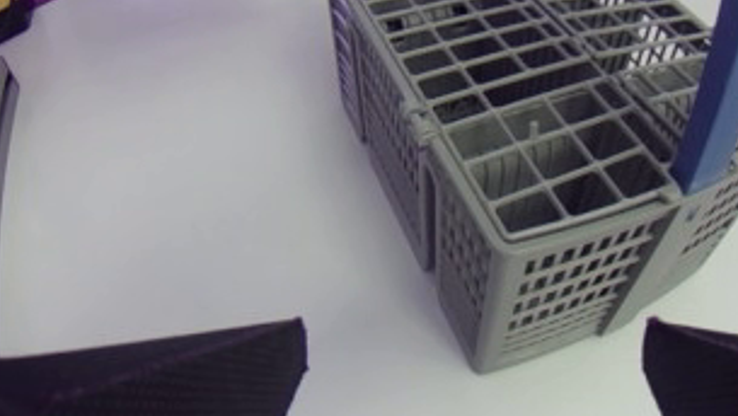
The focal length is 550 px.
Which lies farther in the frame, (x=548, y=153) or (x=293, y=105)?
(x=293, y=105)

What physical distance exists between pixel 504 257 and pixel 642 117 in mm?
74

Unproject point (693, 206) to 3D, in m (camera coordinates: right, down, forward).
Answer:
(0.108, 0.000, 0.162)

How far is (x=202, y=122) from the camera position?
1.220 ft

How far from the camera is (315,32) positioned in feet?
1.388

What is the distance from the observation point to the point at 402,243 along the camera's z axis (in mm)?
297

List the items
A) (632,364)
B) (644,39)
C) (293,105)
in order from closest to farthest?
1. (644,39)
2. (632,364)
3. (293,105)

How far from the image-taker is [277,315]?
27.8cm

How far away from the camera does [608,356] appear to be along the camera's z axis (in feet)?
0.800

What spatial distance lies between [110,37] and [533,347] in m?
0.447

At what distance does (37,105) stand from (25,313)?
0.675 ft

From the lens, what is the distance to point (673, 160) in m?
0.158

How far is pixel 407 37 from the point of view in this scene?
0.218 m

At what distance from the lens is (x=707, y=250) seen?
228mm

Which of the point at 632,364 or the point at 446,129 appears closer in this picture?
the point at 446,129

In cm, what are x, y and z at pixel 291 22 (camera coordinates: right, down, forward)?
(-6.8, -15.1, 43.6)

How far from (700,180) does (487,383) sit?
141mm

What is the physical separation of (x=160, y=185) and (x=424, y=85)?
0.699 ft

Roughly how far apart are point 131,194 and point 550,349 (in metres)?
0.268

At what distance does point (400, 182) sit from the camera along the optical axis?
27.0 centimetres

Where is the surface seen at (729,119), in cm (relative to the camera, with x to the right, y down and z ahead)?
(10.3, -2.6, 13.3)

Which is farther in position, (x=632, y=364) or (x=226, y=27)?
(x=226, y=27)

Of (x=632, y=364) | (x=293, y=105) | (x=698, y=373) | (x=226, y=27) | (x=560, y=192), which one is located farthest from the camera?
(x=226, y=27)
